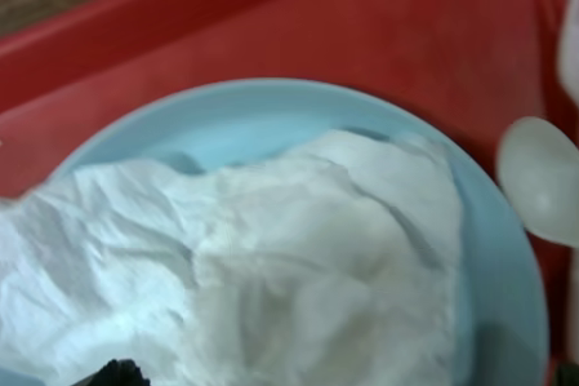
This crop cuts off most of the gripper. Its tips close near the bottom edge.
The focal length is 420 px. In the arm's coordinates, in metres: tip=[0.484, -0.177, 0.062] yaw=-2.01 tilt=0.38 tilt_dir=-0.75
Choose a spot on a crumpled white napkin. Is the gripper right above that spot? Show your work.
Crumpled white napkin: at (258, 284)
Spot straight below the gripper: (327, 313)
Error right in the image ≈ -0.023 m
Error up in the image ≈ 0.010 m
Image right, in the arm's axes = (cos(yaw), sin(yaw)) = (cos(-2.01), sin(-2.01)) = (-0.425, -0.905)
Image up, in the arm's axes = (-sin(yaw), cos(yaw)) = (0.905, -0.425)
Move = error right × image right + error up × image up = -0.023 × (-0.425, -0.905) + 0.010 × (0.905, -0.425) = (0.019, 0.017) m
Goal = tip + move = (0.484, -0.177) + (0.019, 0.017) = (0.503, -0.160) m
Length of the move = √(0.019² + 0.017²) = 0.025 m
Lined up (within 0.02 m)? 0.025 ≥ 0.02, so no
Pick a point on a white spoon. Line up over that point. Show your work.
White spoon: at (560, 187)
Spot straight below the gripper: (327, 313)
Error right in the image ≈ 0.083 m
Error up in the image ≈ 0.045 m
Image right, in the arm's axes = (cos(yaw), sin(yaw)) = (cos(-2.01), sin(-2.01)) = (-0.425, -0.905)
Image up, in the arm's axes = (-sin(yaw), cos(yaw)) = (0.905, -0.425)
Move = error right × image right + error up × image up = 0.083 × (-0.425, -0.905) + 0.045 × (0.905, -0.425) = (0.005, -0.094) m
Goal = tip + move = (0.484, -0.177) + (0.005, -0.094) = (0.489, -0.271) m
Length of the move = √(0.005² + (-0.094)²) = 0.094 m
Lined up before moving (within 0.02 m)? 0.094 ≥ 0.02, so no
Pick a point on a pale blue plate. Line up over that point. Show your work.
Pale blue plate: at (502, 297)
Spot straight below the gripper: (327, 313)
Error right in the image ≈ 0.065 m
Error up in the image ≈ 0.004 m
Image right, in the arm's axes = (cos(yaw), sin(yaw)) = (cos(-2.01), sin(-2.01)) = (-0.425, -0.905)
Image up, in the arm's axes = (-sin(yaw), cos(yaw)) = (0.905, -0.425)
Move = error right × image right + error up × image up = 0.065 × (-0.425, -0.905) + 0.004 × (0.905, -0.425) = (-0.024, -0.061) m
Goal = tip + move = (0.484, -0.177) + (-0.024, -0.061) = (0.460, -0.238) m
Length of the move = √((-0.024)² + (-0.061)²) = 0.066 m
Lined up before moving (within 0.02 m)? 0.066 ≥ 0.02, so no
